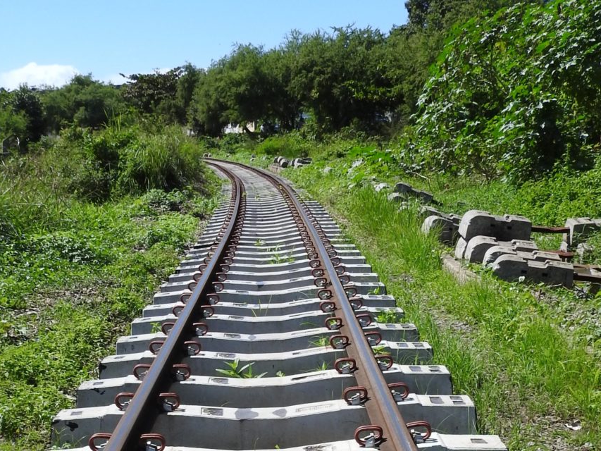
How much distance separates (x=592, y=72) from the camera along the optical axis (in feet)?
32.6

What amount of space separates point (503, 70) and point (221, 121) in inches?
1701

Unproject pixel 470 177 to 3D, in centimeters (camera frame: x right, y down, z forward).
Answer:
(395, -112, 1323)

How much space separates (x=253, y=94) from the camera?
46.2 meters

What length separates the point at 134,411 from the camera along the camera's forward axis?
273cm

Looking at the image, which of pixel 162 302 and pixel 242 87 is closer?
pixel 162 302

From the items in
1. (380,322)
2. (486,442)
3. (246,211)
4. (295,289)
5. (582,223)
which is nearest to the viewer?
(486,442)

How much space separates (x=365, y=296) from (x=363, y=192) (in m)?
5.98

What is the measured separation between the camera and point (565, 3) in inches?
409

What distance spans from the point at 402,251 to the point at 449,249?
2.57 ft

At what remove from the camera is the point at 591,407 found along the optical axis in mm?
3258

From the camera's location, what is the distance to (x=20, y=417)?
3.35 metres

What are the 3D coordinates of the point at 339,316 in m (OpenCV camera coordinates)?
(0.30, 0.69, 4.33)

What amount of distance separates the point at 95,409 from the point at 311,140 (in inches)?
1309

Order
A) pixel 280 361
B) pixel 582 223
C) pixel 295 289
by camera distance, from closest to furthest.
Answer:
pixel 280 361
pixel 295 289
pixel 582 223

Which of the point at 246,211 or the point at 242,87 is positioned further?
the point at 242,87

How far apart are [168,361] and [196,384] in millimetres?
262

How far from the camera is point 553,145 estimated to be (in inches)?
422

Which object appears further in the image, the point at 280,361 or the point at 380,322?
the point at 380,322

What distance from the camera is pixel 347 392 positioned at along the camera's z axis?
3.00 m

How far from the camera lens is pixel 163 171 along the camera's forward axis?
14.3 m

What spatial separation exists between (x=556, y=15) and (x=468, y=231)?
617 cm

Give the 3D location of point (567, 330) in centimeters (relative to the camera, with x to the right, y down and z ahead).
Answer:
(207, 81, 441)
